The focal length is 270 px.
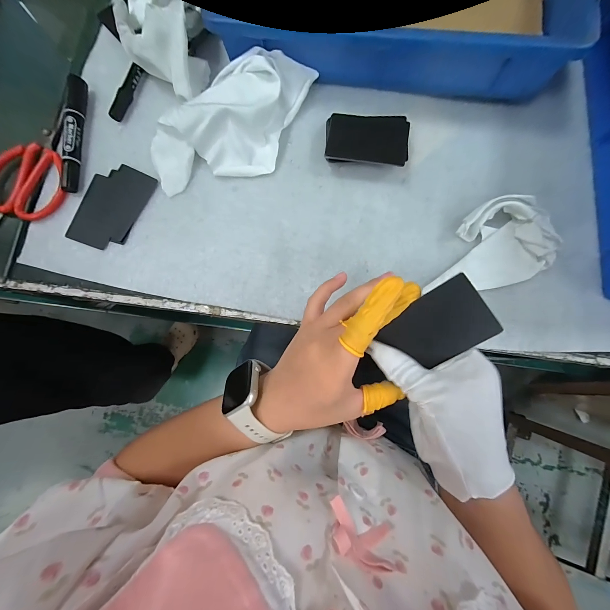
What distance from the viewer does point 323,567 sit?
6.28 inches

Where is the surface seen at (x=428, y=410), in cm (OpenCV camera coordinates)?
(8.7, 7.4, 18.8)

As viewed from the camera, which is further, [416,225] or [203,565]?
[416,225]

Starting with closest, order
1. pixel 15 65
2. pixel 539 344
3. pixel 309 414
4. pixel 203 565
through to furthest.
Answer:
1. pixel 203 565
2. pixel 309 414
3. pixel 539 344
4. pixel 15 65

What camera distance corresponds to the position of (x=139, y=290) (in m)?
0.298

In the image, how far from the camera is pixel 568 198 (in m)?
0.290

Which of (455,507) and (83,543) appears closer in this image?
(83,543)

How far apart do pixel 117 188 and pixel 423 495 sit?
1.437 ft

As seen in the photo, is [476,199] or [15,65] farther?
[15,65]

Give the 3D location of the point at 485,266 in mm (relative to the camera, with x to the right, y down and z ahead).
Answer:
(191, -41, 282)

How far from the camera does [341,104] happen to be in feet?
1.037

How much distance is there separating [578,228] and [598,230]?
18mm

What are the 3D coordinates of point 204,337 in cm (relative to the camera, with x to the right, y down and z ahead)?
(-39.2, 12.9, 104.1)

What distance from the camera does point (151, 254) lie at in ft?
1.001

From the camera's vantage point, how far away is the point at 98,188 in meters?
0.317

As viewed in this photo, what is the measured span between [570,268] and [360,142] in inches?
10.16

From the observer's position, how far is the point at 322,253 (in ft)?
0.974

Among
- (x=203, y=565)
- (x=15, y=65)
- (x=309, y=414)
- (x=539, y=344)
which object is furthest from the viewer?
(x=15, y=65)

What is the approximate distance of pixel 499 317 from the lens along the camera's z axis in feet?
0.917

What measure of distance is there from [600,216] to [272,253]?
0.354 m

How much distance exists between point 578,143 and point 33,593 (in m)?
0.553

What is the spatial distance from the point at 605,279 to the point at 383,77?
0.320 meters

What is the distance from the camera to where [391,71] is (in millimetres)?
293
